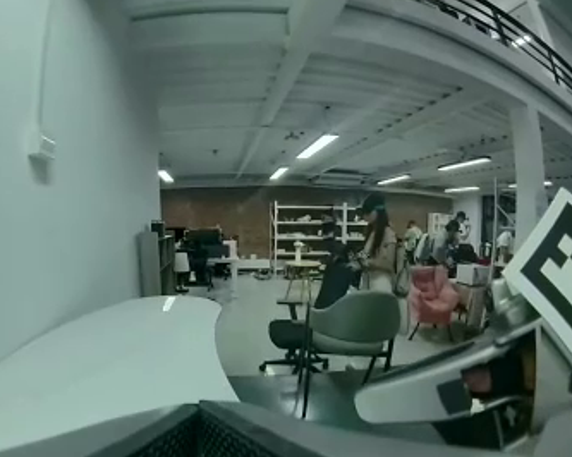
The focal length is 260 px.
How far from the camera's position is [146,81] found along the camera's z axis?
196.8 cm

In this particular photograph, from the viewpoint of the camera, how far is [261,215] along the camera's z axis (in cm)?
517.7

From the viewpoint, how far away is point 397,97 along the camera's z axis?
328.2 centimetres

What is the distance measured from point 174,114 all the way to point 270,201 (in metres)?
2.570

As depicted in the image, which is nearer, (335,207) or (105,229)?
(105,229)

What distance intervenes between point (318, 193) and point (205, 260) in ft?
8.816

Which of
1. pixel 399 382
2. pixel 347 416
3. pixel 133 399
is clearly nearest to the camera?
pixel 399 382

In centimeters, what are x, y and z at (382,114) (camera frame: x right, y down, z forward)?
(140.7, -161.5, 381.1)

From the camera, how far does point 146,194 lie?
1913 mm

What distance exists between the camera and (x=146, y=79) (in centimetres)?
194.3

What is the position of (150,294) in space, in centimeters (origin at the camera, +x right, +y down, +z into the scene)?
(-91.6, 44.5, 157.4)

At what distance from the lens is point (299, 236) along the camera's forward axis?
5200 mm

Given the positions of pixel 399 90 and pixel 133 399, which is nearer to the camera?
pixel 133 399

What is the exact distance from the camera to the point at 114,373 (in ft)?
1.321

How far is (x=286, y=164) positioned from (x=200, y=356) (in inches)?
191.61

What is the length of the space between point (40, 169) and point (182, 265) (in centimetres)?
185.9

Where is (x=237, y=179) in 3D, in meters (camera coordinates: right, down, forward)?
(-0.901, -0.972, 5.108)

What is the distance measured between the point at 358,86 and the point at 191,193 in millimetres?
3418

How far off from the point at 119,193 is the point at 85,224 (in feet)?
1.558

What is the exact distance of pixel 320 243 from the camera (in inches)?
208.56

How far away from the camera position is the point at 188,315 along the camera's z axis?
2.689ft

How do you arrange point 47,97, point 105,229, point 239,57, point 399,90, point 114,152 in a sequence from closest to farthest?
point 47,97
point 105,229
point 114,152
point 239,57
point 399,90
